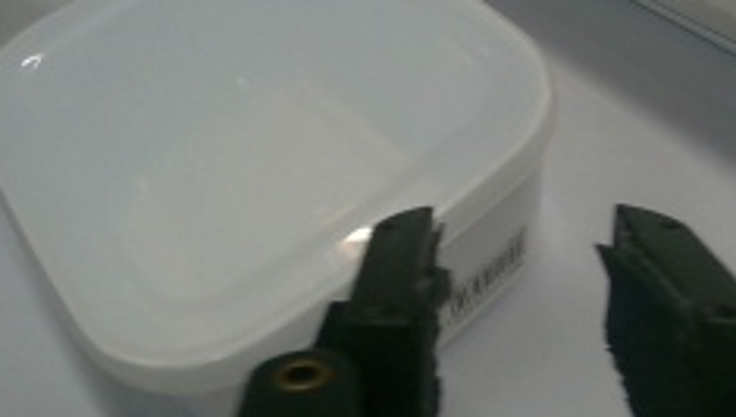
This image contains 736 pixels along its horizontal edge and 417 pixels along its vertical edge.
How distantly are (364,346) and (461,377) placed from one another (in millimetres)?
108

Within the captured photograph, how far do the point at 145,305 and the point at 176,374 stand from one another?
0.016 m

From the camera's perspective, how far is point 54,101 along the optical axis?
0.566ft

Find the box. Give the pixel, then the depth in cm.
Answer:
(255, 145), 15.2 cm

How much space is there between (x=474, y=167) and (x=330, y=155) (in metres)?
0.031

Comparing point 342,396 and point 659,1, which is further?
point 659,1

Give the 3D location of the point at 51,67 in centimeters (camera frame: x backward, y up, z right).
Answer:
(-18.0, 3.4, -7.6)

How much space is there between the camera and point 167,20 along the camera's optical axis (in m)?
0.182

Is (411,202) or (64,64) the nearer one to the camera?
(411,202)

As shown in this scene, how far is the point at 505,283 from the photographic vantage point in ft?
0.599

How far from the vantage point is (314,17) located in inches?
6.79

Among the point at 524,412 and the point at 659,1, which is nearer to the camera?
the point at 524,412

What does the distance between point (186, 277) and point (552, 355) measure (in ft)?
0.314

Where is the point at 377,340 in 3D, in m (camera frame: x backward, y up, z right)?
(-0.076, -0.015, 0.001)

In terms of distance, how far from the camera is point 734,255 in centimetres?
17.9

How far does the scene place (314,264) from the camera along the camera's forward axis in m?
0.131

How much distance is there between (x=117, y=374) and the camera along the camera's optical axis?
132 millimetres

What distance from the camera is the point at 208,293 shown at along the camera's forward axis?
13.2 centimetres
